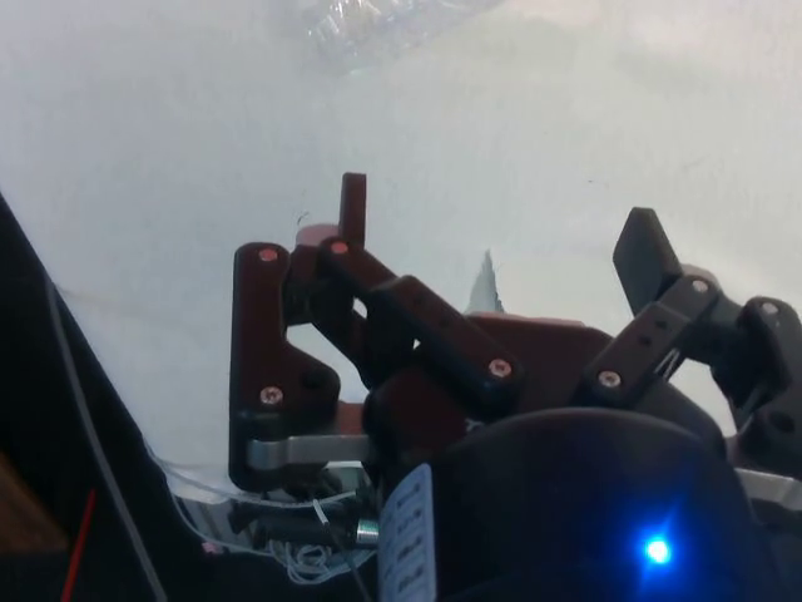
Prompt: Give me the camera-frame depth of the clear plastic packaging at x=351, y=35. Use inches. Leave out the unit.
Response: 19

